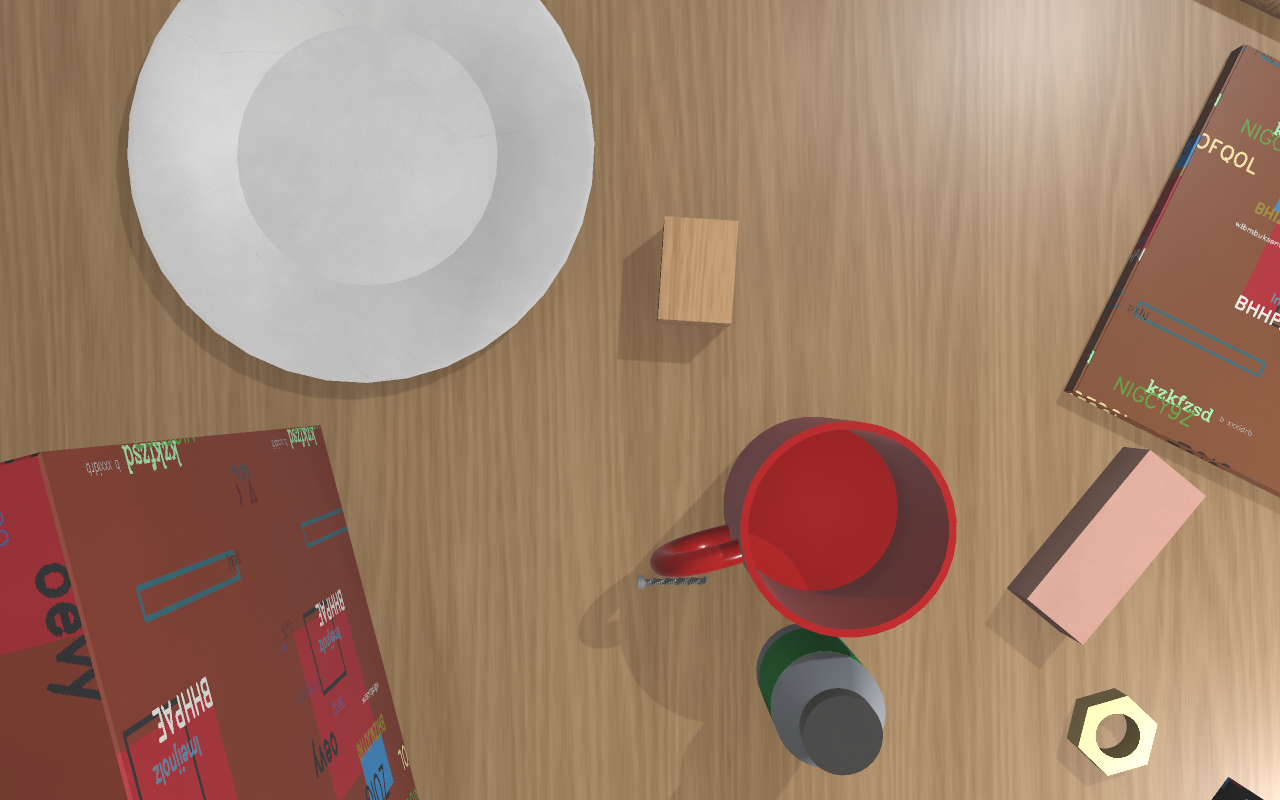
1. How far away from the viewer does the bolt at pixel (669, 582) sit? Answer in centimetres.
Estimated at 62.0 cm.
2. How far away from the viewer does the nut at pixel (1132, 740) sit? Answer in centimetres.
Estimated at 61.5 cm.
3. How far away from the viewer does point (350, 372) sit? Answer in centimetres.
Estimated at 60.6 cm.
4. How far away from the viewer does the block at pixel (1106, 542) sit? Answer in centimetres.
Estimated at 59.2 cm.
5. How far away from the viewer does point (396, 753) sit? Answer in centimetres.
Estimated at 60.5 cm.
